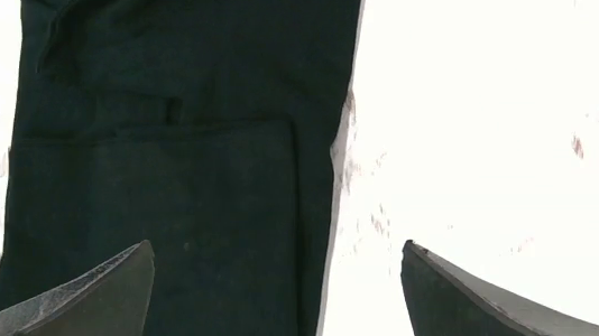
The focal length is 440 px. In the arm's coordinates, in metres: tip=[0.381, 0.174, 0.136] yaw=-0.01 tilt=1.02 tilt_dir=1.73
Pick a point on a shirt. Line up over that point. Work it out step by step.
Shirt: at (183, 205)
Going straight down, the gripper lands at: (332, 254)
Gap right in the picture ≈ -0.094 m
Gap up in the picture ≈ 0.031 m
Picture right, in the arm's axes = (cos(yaw), sin(yaw)) = (cos(-0.01), sin(-0.01)) = (1.000, -0.010)
Picture up, in the arm's axes = (-sin(yaw), cos(yaw)) = (0.010, 1.000)
Move = gap right × picture right + gap up × picture up = -0.094 × (1.000, -0.010) + 0.031 × (0.010, 1.000) = (-0.094, 0.032) m
Target = tip + move = (0.381, 0.174) + (-0.094, 0.032) = (0.287, 0.206) m
Distance to move = √((-0.094)² + 0.032²) = 0.099 m
Lined up to begin with (within 0.02 m)? 0.099 ≥ 0.02, so no
